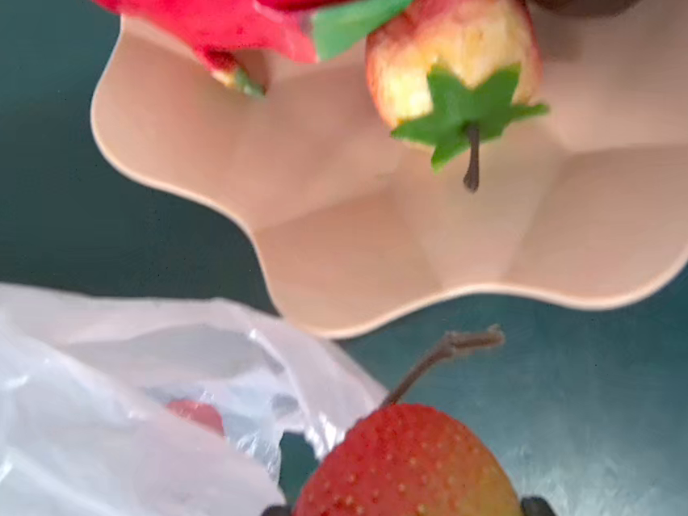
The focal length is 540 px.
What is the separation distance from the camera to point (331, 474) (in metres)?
0.093

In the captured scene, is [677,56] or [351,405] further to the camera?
[351,405]

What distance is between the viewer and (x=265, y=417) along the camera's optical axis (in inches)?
10.41

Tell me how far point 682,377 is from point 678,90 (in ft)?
0.327

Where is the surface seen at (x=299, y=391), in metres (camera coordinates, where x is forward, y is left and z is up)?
(0.187, 0.013, -0.041)

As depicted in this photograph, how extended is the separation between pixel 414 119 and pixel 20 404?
0.455 ft

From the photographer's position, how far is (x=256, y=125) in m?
0.214

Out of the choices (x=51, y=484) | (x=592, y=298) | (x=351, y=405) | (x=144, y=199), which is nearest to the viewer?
(x=592, y=298)

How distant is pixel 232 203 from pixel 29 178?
0.583 feet

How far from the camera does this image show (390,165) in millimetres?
214

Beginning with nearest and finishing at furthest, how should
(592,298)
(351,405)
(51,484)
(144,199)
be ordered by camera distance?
(592,298) < (51,484) < (351,405) < (144,199)

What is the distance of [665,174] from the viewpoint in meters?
0.139

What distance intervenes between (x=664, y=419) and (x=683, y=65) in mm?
120

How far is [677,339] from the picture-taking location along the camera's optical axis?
0.619 ft

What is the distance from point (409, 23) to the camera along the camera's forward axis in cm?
16.1

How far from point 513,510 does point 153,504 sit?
0.335 feet

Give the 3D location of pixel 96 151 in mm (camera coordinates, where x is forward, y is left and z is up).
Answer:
(295, 127, 54)

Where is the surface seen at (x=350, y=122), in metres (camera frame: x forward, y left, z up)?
(0.218, -0.004, 0.052)

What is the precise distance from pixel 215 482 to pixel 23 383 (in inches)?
2.46

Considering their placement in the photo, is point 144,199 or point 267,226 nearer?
point 267,226

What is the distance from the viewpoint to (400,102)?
16.6 centimetres

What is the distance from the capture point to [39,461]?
161mm

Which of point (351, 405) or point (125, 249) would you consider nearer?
point (351, 405)
